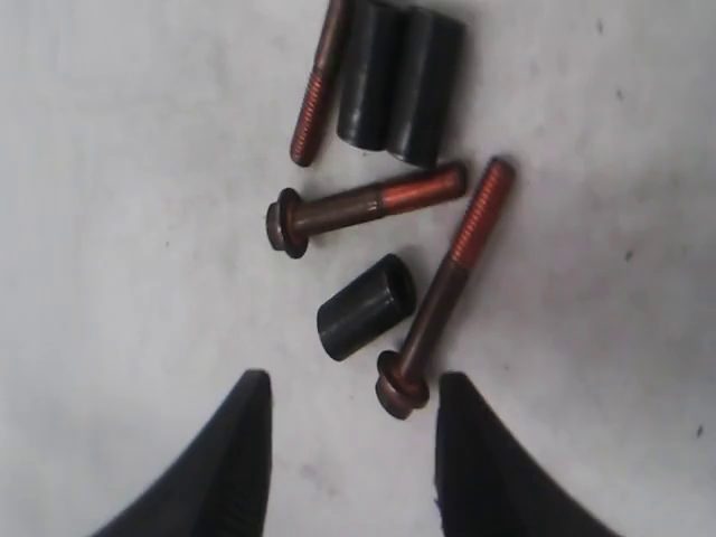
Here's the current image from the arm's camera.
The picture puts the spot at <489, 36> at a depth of 14cm.
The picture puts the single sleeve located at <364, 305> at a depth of 16cm.
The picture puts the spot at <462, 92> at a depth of 14cm.
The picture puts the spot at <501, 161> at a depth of 14cm.
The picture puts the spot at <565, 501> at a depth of 8cm.
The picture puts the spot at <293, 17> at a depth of 16cm.
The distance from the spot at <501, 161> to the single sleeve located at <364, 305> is 5cm.
